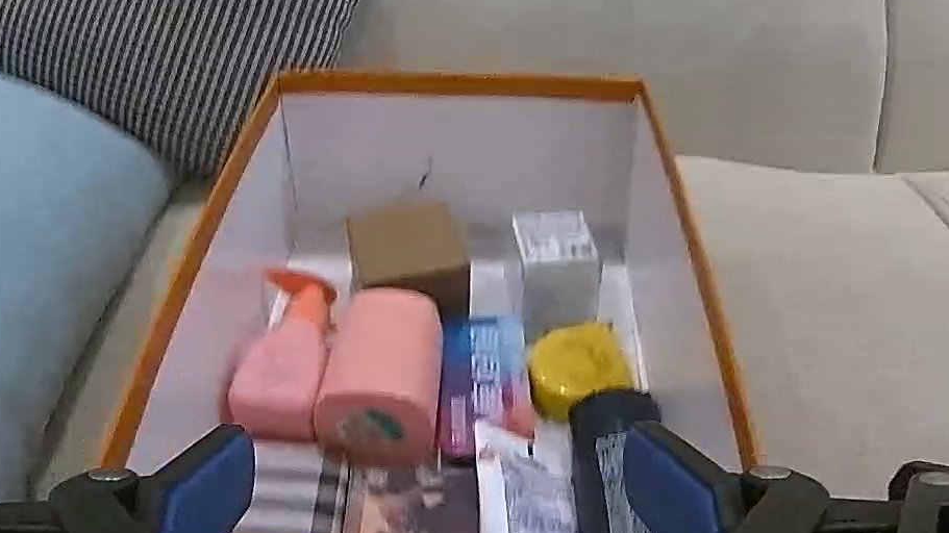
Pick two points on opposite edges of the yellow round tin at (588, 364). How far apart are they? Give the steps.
Real size ≈ 5.1 cm
Endpoints: (530, 386), (624, 351)
Size in the image = √((624 − 530)² + (386 − 351)²) = 100 px
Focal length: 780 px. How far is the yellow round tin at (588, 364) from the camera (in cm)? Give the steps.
Distance from the camera = focal length × real size ÷ size in the image = 780 × 5.1 ÷ 100 = 39.8 cm
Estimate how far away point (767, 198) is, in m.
0.621
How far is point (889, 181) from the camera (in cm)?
65.2
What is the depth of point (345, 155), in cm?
48.8
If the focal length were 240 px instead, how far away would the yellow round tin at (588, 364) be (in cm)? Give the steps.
Distance from the camera = focal length × real size ÷ size in the image = 240 × 5.1 ÷ 100 = 12.2 cm
